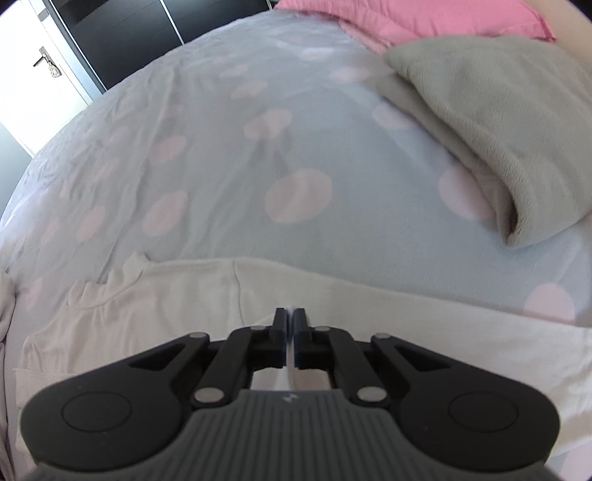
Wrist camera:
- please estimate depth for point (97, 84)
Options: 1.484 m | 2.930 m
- 1.484 m
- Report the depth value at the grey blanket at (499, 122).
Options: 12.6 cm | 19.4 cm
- 19.4 cm
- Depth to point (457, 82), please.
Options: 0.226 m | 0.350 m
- 0.226 m
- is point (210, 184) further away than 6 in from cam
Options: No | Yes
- Yes
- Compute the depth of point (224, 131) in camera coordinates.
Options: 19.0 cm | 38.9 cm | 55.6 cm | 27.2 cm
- 38.9 cm
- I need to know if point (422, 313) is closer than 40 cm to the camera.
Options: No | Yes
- Yes
